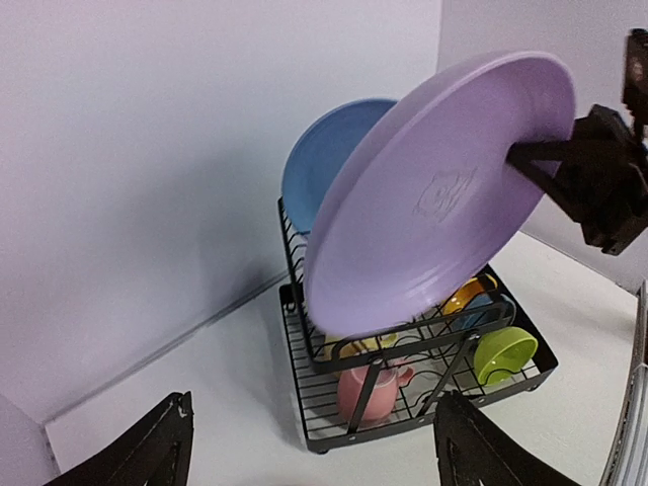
If the gripper is at the image centre, which way, right or left, must it move in the image to reach the lilac plate at (426, 199)?
=> Right.
To find the rack at (432, 344) in a copy of this photo flipped top-to-bottom, should you look on the right or left?
=> Right.
For someone behind the camera facing the same way, is the lilac plate at (426, 199) on their left-hand side?
=> No.
